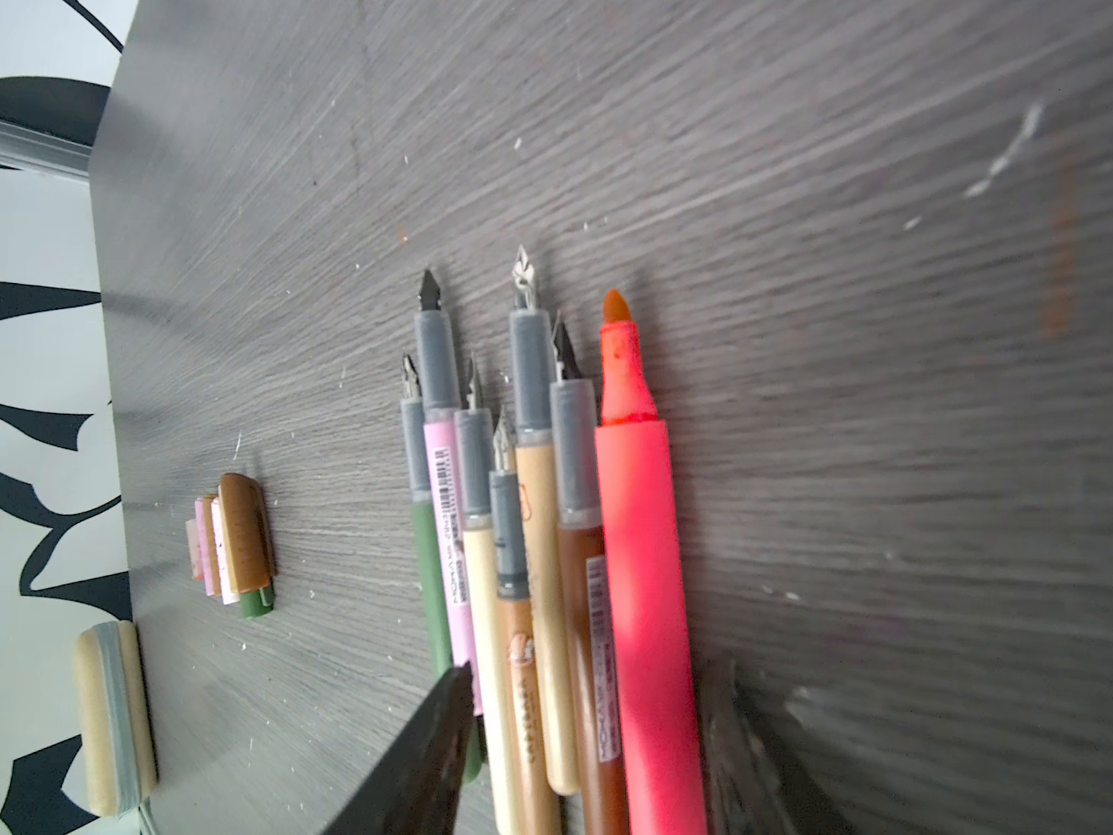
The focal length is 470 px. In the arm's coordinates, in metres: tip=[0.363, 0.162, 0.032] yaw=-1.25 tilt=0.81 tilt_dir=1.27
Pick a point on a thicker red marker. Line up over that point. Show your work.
Thicker red marker: pixel (638, 578)
Spot straight below the gripper: (612, 672)
Offset right in the image ≈ 0.009 m
Offset up in the image ≈ 0.022 m
Image right, in the arm's axes = (cos(yaw), sin(yaw)) = (cos(-1.25), sin(-1.25)) = (0.315, -0.949)
Image up, in the arm's axes = (-sin(yaw), cos(yaw)) = (0.949, 0.315)
Move = offset right × image right + offset up × image up = 0.009 × (0.315, -0.949) + 0.022 × (0.949, 0.315) = (0.024, -0.002) m
New position = tip + move = (0.363, 0.162) + (0.024, -0.002) = (0.387, 0.160) m
Distance to move = √(0.024² + (-0.002)²) = 0.024 m
Lined up already (within 0.02 m)? 0.024 ≥ 0.02, so no
